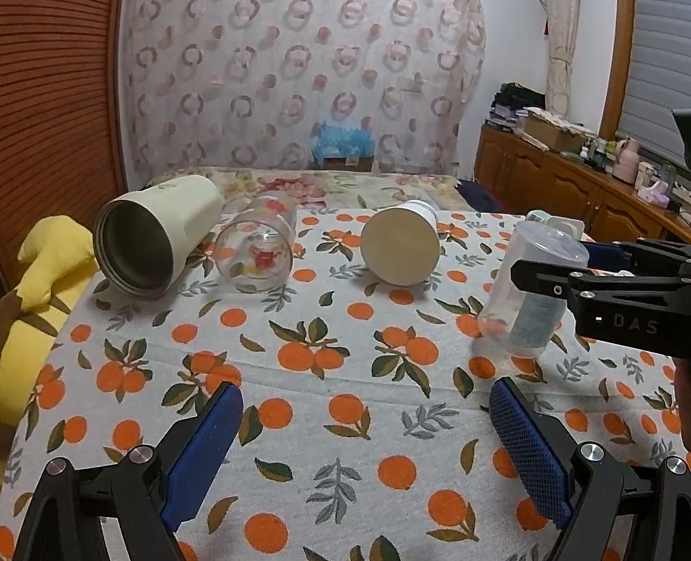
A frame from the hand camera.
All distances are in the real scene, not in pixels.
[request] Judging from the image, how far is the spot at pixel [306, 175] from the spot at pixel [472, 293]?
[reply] around 4.1 ft
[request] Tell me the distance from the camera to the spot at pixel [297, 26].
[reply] around 5.3 ft
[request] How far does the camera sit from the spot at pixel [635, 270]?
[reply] around 0.5 ft
